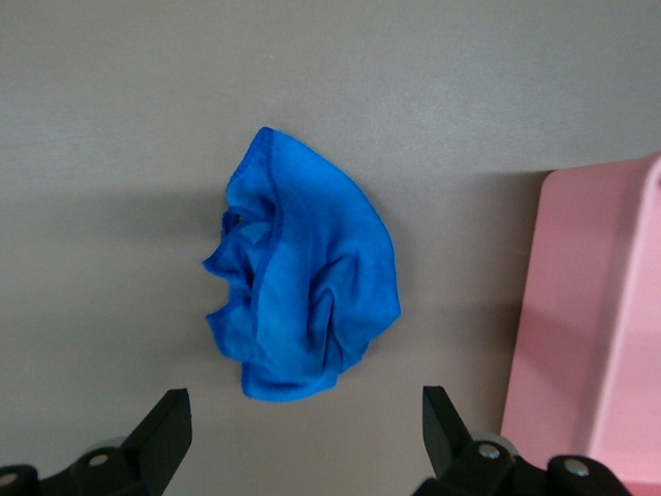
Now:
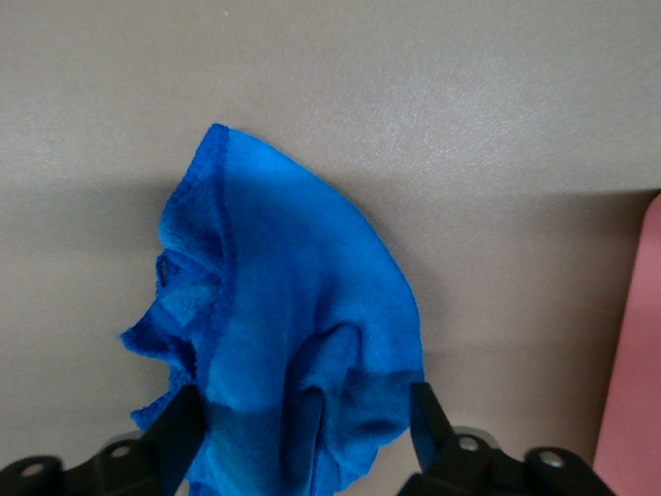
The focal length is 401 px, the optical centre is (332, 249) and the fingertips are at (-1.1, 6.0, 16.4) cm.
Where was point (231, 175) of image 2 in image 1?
[275, 159]
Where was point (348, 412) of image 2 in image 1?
[348, 312]
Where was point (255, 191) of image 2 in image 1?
[289, 170]
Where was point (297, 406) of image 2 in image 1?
[316, 302]
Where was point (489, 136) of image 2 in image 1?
[440, 135]
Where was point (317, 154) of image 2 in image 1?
[328, 146]
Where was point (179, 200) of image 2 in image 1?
[239, 176]
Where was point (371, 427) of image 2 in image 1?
[362, 325]
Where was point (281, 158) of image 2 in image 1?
[305, 149]
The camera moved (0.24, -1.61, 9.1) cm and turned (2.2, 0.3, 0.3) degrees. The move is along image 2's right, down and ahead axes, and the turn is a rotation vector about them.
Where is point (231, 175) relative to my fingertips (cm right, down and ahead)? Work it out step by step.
Match in image 1: (275, 159)
Lens distortion: small
With the camera's turn undone = (275, 159) rotated by (-2.2, -0.3, -0.3) degrees = (273, 175)
Disparity in x = 273 - 231 = 42 px
Pixels from centre = 273 - 332 = -59 px
Depth = (focal length * move right - pixels from centre * move ahead) / disparity = (401 * 0.24 - (-59) * 9.1) / 42 = (96.24 - (-536.9)) / 42 = 633.14 / 42 = 15.1 cm
Right of the camera = (x - centre x) * depth / focal length = (231 - 332) * 15.1 / 401 = -3.8 cm
Down from the camera = (y - centre y) * depth / focal length = (175 - 249) * 15.1 / 401 = -2.8 cm
From the fingertips = (right, down, depth) - fingertips = (-3.8, -2.8, 15.1) - (-1.1, 6.0, 16.4) = (-2.7, -8.8, -1.3) cm
Between the fingers? no
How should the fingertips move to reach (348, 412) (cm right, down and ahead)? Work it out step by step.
Match in image 1: (348, 312)
Lens distortion: small
With the camera's turn undone = (348, 312) rotated by (-2.2, -0.3, -0.3) degrees = (346, 328)
Disparity in y = 328 - 412 = -84 px
Pixels from centre = 328 - 249 = 79 px
Depth = (focal length * move down - pixels from centre * move ahead) / disparity = (401 * (-1.61) - 79 * 9.1) / (-84) = (-645.61 - 718.9) / (-84) = -1364.51 / (-84) = 16.2 cm
Right of the camera = (x - centre x) * depth / focal length = (348 - 332) * 16.2 / 401 = 0.6 cm
Down from the camera = (y - centre y) * depth / focal length = (412 - 249) * 16.2 / 401 = 6.6 cm
From the fingertips = (right, down, depth) - fingertips = (0.6, 6.6, 16.2) - (-1.1, 6.0, 16.4) = (1.7, 0.6, -0.2) cm
Between the fingers? yes
